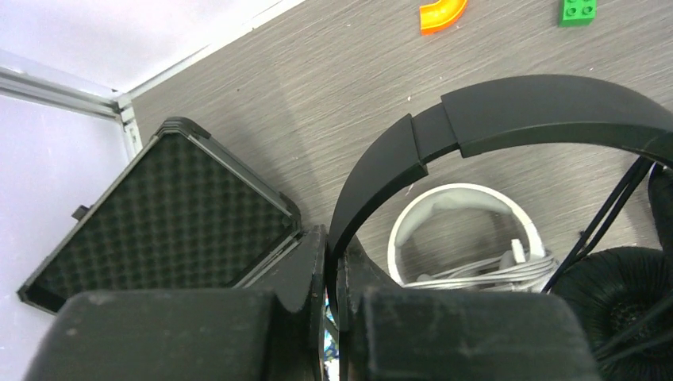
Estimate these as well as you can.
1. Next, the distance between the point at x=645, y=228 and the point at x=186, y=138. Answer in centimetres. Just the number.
53.2
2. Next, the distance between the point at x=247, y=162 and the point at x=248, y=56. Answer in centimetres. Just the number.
17.3
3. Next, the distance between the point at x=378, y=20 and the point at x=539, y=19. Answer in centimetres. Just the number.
20.8
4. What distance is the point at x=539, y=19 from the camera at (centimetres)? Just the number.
42.6
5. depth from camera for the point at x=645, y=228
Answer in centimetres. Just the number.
38.6
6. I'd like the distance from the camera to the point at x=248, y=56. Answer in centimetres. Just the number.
55.8
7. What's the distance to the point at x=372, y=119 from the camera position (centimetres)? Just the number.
49.1
